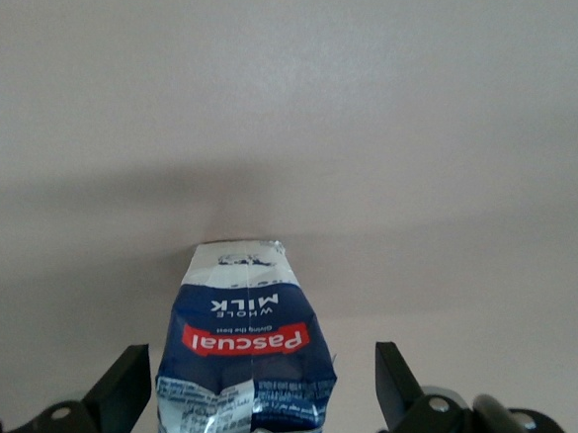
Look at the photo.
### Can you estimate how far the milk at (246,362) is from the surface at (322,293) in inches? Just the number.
8.0

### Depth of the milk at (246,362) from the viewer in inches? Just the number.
5.9

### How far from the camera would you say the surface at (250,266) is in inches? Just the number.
9.8

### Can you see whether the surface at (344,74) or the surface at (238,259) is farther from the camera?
surface at (344,74)

